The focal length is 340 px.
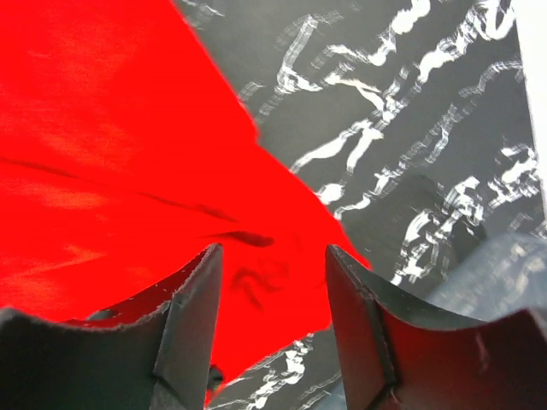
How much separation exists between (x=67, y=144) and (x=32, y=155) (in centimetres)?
1.4

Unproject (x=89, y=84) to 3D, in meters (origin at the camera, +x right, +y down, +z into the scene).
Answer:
(-0.079, -0.052, 0.139)

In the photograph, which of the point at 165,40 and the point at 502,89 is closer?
the point at 165,40

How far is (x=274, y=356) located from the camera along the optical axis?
23.5 cm

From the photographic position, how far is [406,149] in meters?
0.23

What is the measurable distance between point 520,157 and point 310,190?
20.4 centimetres

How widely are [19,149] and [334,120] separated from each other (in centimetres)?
15.5

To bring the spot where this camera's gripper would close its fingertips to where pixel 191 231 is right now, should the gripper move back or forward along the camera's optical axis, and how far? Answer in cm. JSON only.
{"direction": "forward", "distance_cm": 3.0}

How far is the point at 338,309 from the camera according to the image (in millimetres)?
118

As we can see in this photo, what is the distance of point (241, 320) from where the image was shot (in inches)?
8.35

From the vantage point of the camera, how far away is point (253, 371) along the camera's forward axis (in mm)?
231

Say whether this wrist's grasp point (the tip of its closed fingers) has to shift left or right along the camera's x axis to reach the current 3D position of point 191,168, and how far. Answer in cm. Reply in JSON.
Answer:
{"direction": "left", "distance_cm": 4.1}

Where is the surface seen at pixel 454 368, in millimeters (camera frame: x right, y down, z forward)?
(26, 24, 49)

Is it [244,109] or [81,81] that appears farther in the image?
[244,109]

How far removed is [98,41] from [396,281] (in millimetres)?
245

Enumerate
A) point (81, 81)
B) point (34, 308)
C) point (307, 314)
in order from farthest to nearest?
point (307, 314) > point (34, 308) > point (81, 81)

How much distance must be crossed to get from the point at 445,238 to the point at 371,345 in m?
0.23

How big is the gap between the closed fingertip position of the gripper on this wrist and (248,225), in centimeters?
4.7

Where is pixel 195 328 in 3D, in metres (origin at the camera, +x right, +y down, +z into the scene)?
(-0.024, 0.036, 0.099)

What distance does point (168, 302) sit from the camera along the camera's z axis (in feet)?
0.28

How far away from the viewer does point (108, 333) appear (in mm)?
49

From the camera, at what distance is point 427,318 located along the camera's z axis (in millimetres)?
70

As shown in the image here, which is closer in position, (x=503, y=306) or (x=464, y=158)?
(x=464, y=158)

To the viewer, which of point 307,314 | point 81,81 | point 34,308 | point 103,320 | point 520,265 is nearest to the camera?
point 103,320

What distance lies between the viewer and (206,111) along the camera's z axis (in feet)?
0.54

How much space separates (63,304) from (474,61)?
29.0cm

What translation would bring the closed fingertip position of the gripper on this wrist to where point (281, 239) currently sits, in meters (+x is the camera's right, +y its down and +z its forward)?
(0.005, 0.000, 0.057)
